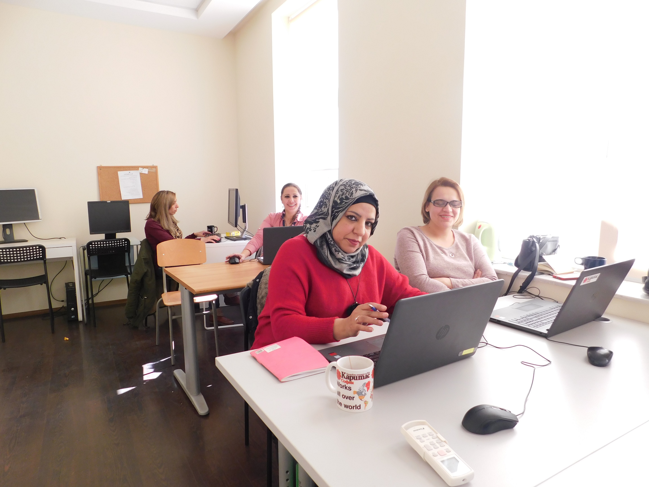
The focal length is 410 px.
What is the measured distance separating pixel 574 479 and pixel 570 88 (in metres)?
2.04

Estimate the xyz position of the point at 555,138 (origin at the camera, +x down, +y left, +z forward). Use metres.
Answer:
(-0.57, -1.26, 2.22)

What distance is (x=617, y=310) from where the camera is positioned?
1772 millimetres

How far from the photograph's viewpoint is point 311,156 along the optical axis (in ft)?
13.6

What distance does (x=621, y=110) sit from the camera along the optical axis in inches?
75.9

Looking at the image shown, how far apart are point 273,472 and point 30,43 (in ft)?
15.4

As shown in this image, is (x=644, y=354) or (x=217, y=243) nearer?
(x=644, y=354)

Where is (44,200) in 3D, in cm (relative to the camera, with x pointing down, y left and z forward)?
(-45, 294, 426)

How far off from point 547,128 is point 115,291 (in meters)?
4.61

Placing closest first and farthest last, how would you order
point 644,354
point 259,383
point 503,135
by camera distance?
point 259,383 → point 644,354 → point 503,135

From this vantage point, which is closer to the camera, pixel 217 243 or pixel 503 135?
pixel 503 135

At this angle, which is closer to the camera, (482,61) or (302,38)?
(482,61)

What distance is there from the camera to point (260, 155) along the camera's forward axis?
460 cm

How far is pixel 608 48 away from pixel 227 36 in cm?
435

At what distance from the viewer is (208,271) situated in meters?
2.73

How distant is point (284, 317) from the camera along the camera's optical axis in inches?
54.0

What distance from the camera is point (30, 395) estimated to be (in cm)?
255

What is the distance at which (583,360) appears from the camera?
1252 millimetres

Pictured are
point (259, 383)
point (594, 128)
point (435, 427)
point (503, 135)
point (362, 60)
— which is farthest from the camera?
point (362, 60)

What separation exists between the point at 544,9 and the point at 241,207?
125 inches

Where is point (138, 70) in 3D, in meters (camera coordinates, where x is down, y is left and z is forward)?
(-1.97, 2.11, 4.62)

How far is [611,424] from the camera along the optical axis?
91 cm

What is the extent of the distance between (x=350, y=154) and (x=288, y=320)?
6.91ft
